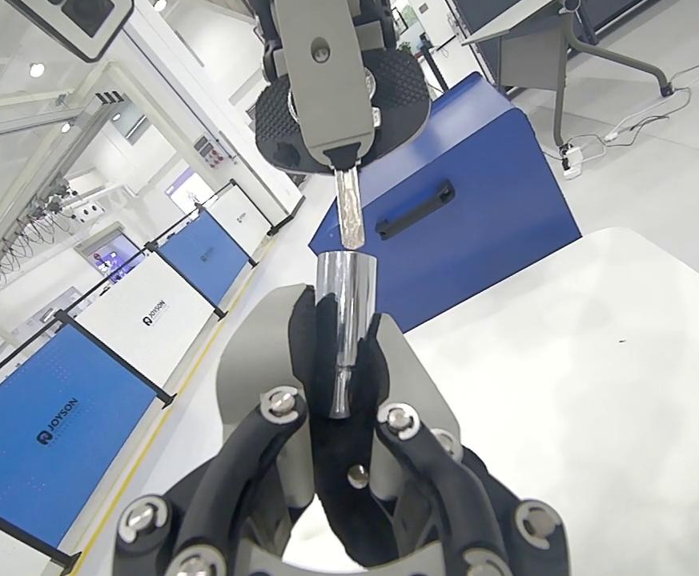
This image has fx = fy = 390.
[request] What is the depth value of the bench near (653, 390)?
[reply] Roughly 34.4 cm.
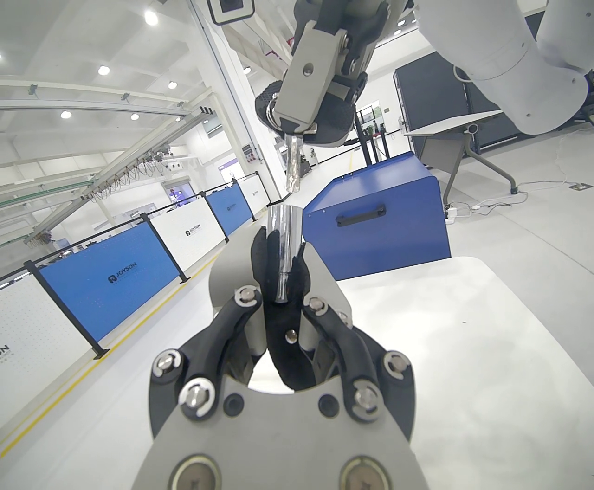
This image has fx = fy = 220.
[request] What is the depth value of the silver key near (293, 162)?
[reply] Roughly 12.6 cm.
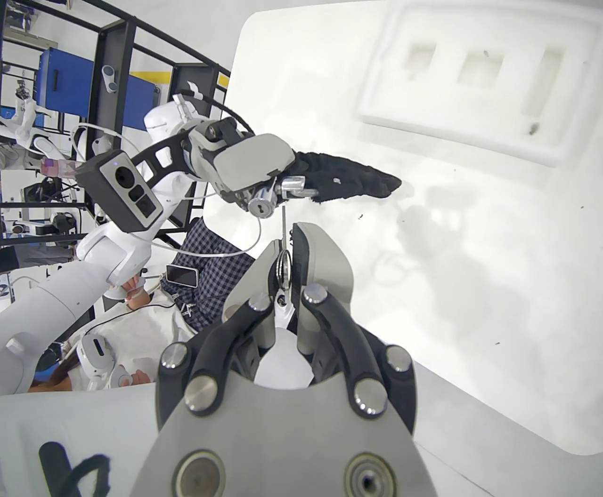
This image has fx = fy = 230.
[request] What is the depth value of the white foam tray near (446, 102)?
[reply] Roughly 32.5 cm.
